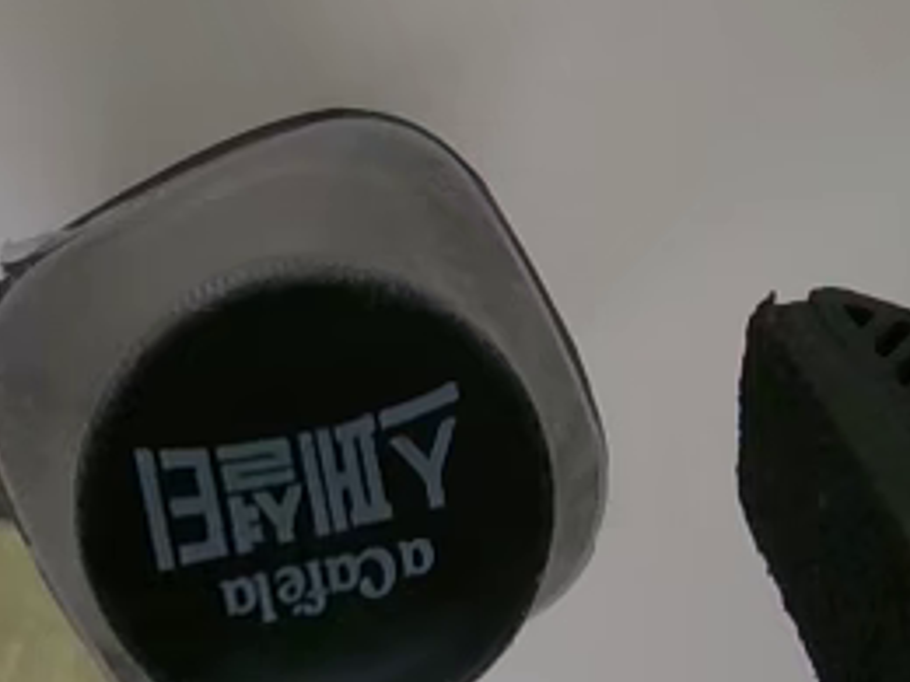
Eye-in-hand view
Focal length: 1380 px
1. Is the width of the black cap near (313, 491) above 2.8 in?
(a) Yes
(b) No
(b) No
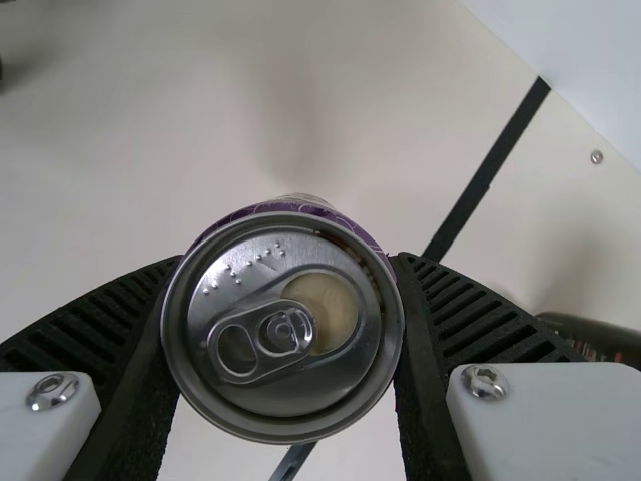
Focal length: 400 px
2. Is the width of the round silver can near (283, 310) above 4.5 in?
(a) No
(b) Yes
(a) No
